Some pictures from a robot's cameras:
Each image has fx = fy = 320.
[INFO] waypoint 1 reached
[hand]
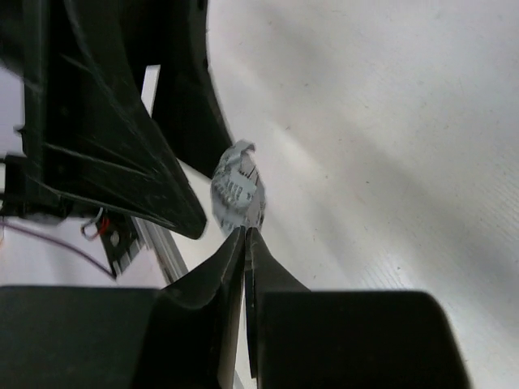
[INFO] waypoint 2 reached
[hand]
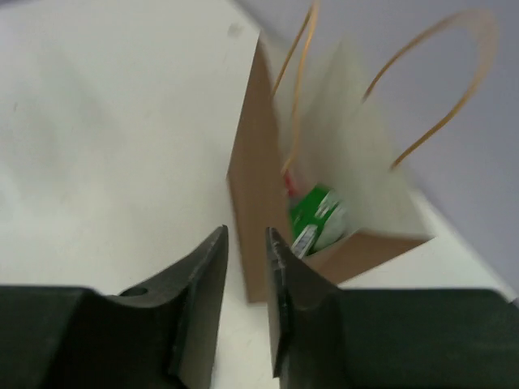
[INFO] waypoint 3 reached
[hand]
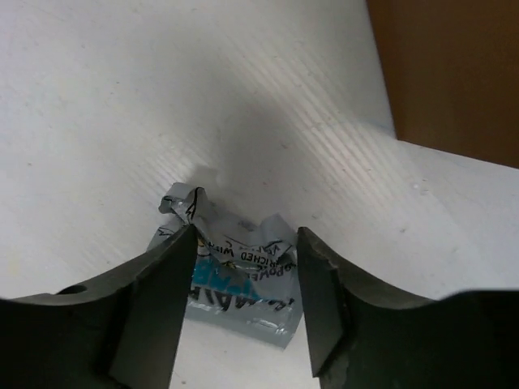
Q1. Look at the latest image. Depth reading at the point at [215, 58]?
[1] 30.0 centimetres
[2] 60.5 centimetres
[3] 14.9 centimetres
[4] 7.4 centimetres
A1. 3

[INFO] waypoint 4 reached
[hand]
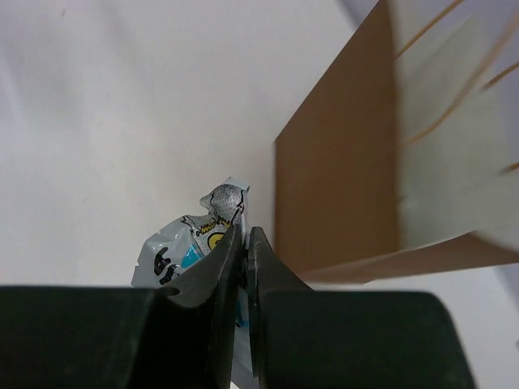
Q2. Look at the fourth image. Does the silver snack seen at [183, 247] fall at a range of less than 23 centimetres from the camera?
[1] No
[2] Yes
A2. 2

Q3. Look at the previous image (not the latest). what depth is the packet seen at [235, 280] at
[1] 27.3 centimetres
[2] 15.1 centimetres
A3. 2

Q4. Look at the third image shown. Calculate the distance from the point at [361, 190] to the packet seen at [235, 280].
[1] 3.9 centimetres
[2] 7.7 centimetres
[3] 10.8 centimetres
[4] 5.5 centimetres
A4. 2

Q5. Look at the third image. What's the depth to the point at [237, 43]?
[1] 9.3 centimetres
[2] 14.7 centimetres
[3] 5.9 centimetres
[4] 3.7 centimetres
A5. 2

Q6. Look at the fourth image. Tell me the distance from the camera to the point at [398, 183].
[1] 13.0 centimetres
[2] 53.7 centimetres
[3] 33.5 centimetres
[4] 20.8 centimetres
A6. 4

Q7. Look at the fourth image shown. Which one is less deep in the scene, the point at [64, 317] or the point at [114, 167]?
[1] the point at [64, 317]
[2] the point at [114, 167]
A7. 1

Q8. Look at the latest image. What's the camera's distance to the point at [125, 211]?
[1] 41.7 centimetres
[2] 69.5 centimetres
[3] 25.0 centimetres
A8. 1

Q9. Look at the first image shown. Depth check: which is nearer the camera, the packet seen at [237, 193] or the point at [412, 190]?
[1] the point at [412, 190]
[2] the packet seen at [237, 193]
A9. 2

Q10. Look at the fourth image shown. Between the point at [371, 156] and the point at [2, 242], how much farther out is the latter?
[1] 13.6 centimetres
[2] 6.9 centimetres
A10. 1

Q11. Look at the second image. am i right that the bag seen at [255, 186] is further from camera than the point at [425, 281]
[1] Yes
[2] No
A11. 2

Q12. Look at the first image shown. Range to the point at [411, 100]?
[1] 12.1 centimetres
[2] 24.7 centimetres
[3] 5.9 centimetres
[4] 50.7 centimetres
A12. 2

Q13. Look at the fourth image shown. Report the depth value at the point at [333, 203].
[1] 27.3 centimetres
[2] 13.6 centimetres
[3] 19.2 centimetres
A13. 1

